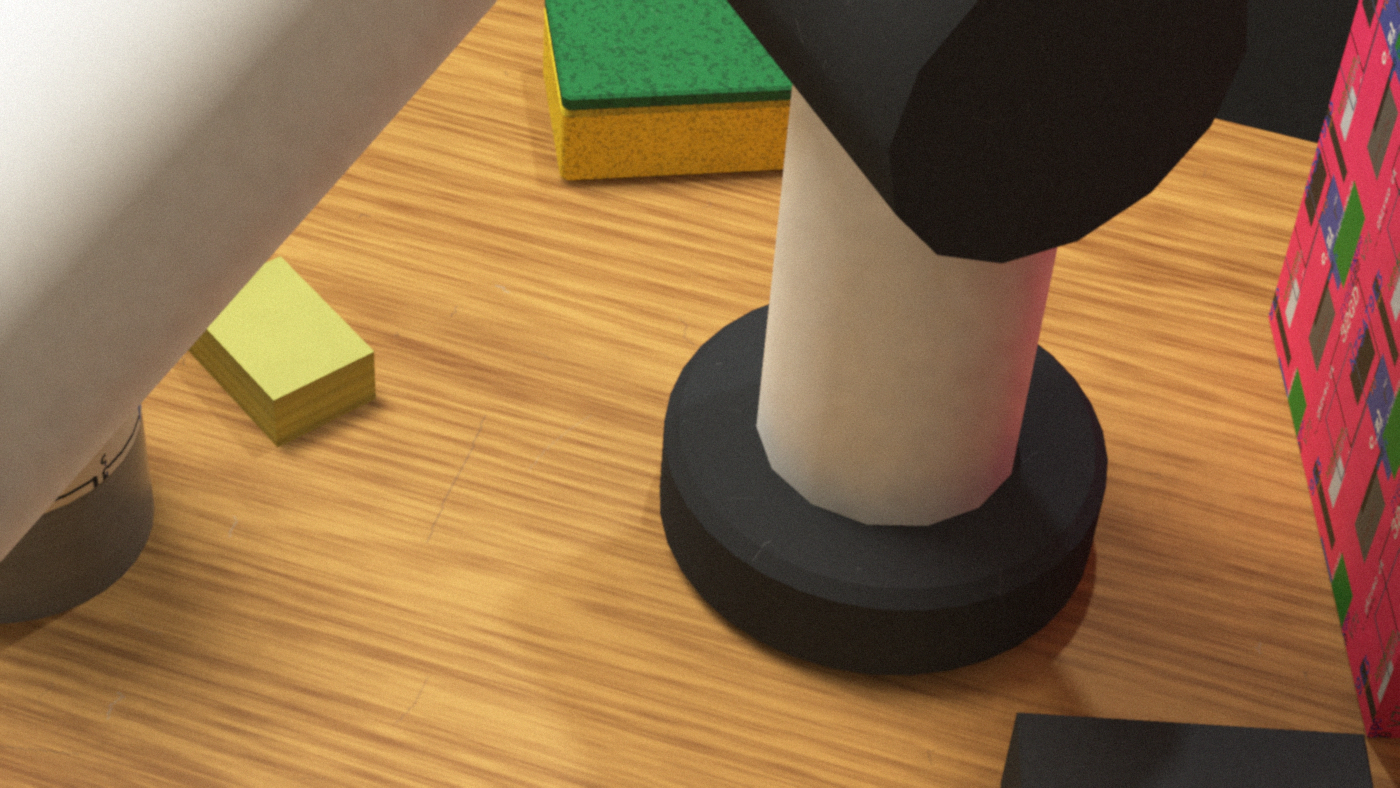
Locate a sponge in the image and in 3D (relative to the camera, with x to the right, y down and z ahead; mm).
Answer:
(660, 90), at (-12, -95, 836)

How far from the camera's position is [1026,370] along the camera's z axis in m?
0.697

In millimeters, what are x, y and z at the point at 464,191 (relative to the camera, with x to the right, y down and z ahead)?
(-75, -64, 851)

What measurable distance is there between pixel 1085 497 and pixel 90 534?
26.6 cm

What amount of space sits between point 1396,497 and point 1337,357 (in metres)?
0.068

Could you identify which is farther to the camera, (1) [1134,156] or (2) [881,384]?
(2) [881,384]

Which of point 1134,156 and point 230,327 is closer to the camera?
point 1134,156

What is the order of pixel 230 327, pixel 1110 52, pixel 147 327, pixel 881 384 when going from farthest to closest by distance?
pixel 230 327 > pixel 881 384 > pixel 1110 52 > pixel 147 327

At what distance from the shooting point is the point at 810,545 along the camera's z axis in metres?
0.707

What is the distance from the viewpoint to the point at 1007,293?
661 mm

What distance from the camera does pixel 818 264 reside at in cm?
66.4

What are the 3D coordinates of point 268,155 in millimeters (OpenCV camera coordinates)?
(-64, -35, 395)

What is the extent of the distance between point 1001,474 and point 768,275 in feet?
0.450

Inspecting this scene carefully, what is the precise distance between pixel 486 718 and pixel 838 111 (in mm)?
200

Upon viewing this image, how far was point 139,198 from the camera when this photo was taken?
0.382m

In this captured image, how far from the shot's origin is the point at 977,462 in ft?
2.314

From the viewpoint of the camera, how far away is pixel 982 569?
70.5cm

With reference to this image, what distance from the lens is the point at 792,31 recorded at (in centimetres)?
60.9
